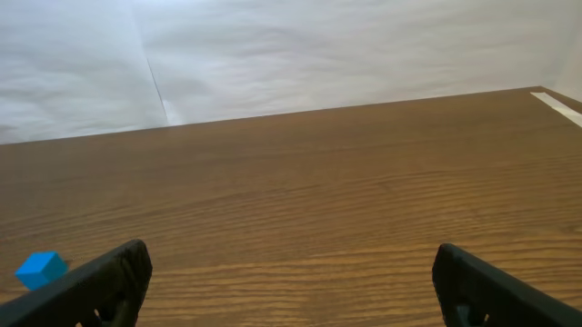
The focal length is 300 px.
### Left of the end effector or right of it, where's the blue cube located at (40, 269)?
left

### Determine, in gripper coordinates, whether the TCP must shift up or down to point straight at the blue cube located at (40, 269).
down

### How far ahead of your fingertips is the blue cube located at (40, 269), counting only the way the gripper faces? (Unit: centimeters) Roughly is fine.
14

